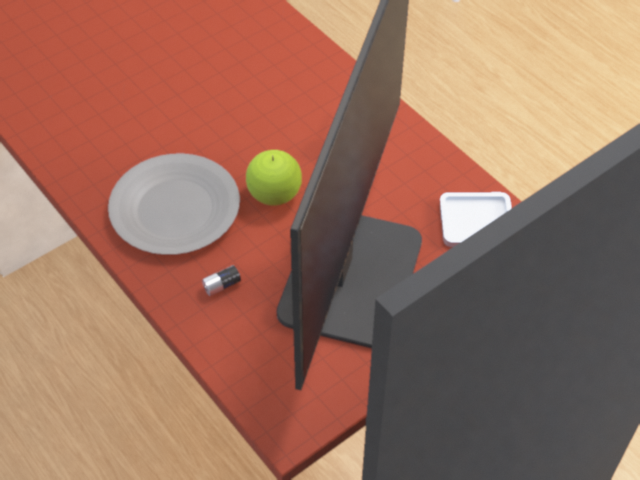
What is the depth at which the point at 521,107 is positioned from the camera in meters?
2.801

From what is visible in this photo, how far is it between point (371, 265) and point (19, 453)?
1038mm

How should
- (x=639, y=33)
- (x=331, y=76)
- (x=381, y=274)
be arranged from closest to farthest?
(x=381, y=274)
(x=331, y=76)
(x=639, y=33)

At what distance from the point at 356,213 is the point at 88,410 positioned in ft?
3.529

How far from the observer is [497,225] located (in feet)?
2.765

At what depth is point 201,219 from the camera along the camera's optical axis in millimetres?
1590

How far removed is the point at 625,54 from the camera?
2.927 metres

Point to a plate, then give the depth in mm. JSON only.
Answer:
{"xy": [173, 203], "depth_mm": 1609}

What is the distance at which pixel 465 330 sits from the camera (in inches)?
35.75

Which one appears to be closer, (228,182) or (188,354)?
(188,354)

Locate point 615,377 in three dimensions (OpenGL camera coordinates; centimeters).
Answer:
(38.4, -17.9, -137.5)

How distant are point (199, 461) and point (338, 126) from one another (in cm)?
122.2

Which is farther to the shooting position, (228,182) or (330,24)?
(330,24)

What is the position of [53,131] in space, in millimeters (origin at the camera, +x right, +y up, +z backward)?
(-429, 175, -1705)

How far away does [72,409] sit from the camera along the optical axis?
7.379 feet

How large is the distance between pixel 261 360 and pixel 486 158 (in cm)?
139.3

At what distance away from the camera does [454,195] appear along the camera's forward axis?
1609 millimetres

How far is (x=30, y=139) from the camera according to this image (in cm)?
169.4

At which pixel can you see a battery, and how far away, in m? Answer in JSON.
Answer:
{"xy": [221, 280], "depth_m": 1.497}
